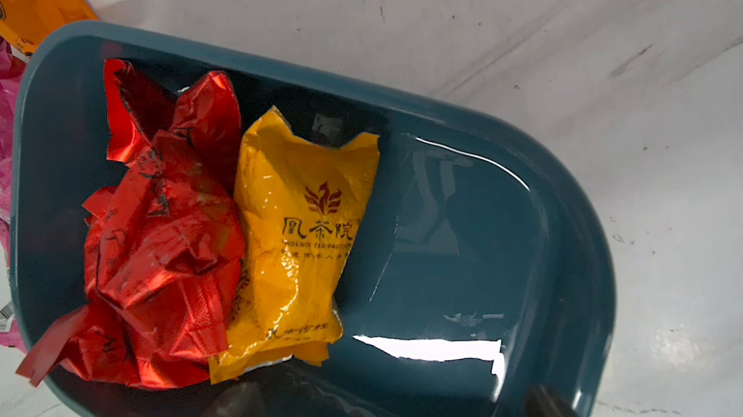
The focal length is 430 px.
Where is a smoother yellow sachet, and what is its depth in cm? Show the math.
Position in the image: (293, 235)
Edge pixels: (265, 364), (312, 142)
Size in the image = sqrt((312 - 265)^2 + (364 - 142)^2) = 227 px
Actual size ≈ 9.0 cm
Depth = focal length * actual size / size in the image = 430 * 9.0 / 227 = 17.0 cm
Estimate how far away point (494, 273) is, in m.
0.180
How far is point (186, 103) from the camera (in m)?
0.188
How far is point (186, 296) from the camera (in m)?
0.153
